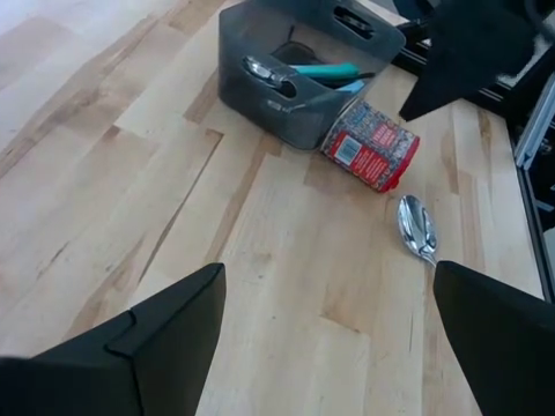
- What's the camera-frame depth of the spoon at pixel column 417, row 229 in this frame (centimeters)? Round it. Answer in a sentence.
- The range from the camera to the spoon at pixel column 417, row 229 is 36 centimeters.
